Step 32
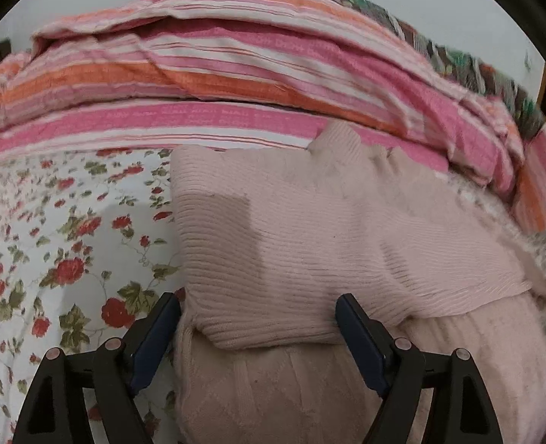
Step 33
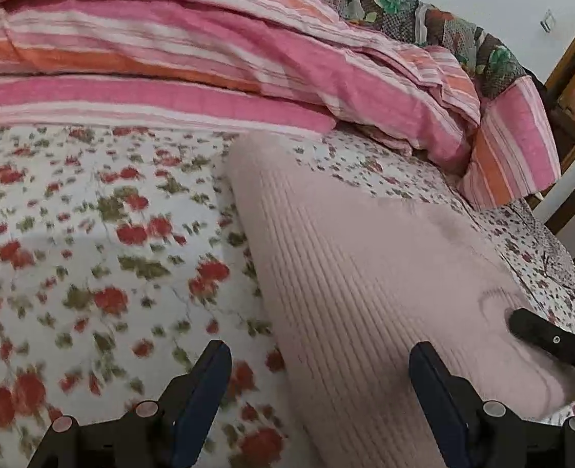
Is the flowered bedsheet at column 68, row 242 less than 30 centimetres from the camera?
yes

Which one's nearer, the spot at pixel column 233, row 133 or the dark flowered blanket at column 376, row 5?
The spot at pixel column 233, row 133 sits closer.

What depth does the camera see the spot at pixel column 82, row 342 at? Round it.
It's roughly 13 centimetres from the lens.

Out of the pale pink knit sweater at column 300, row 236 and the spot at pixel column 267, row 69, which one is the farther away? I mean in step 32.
The spot at pixel column 267, row 69.

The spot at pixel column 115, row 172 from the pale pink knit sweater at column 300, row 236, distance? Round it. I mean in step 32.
Looks like 17 centimetres.

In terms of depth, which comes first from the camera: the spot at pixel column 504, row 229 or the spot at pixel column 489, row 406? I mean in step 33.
The spot at pixel column 489, row 406, it seems.

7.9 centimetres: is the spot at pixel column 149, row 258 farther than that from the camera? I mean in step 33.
yes

